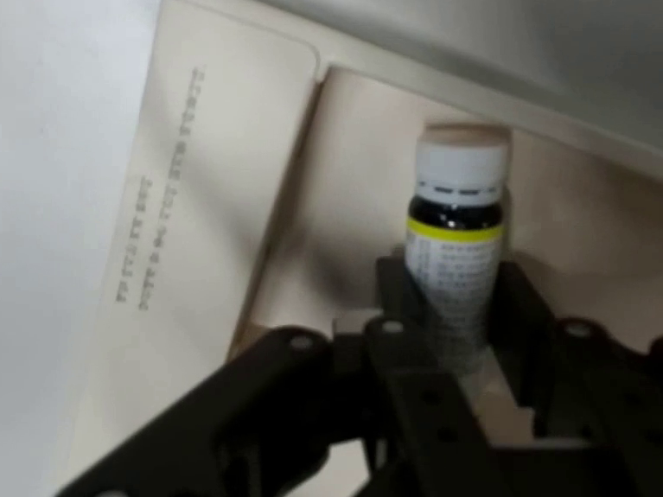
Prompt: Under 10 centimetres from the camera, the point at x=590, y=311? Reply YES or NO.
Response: NO

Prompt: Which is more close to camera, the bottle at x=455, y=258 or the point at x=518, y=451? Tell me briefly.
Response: The point at x=518, y=451.

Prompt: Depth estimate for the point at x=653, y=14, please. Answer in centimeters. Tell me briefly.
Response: Around 15.7 centimetres.

